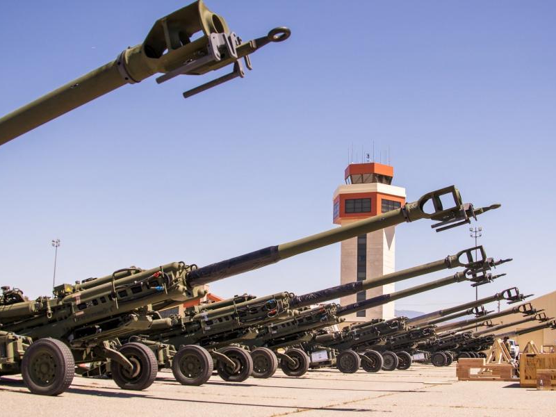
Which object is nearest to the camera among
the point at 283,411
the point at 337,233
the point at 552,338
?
the point at 283,411

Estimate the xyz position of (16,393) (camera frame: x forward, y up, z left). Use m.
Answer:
(12.75, -3.17, 4.48)

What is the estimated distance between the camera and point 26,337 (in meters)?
13.9

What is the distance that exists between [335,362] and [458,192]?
17.2 metres

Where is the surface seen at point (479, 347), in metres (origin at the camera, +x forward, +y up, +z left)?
(43.35, -8.21, -11.96)

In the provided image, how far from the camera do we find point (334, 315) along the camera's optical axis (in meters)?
24.5

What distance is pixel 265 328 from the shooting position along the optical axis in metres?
23.2

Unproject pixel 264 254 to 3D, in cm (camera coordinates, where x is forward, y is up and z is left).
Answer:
(1411, -88, 26)

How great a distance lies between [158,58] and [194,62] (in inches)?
11.6

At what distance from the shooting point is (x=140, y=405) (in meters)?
11.5

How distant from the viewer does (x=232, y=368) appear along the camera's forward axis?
19.1 metres

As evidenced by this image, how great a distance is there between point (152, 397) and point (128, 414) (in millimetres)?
2993

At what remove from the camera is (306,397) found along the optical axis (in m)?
14.4

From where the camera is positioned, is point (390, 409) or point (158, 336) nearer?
point (390, 409)

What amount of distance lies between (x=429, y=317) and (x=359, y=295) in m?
36.5

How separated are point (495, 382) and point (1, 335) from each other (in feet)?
45.0

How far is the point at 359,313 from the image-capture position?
240 feet

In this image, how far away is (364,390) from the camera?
17156 millimetres

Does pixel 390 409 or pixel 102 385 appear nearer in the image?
pixel 390 409

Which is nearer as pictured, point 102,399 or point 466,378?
point 102,399

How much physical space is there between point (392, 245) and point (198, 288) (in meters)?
60.3

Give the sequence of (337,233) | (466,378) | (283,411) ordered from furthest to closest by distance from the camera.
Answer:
1. (466,378)
2. (337,233)
3. (283,411)

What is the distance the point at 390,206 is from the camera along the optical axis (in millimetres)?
71486
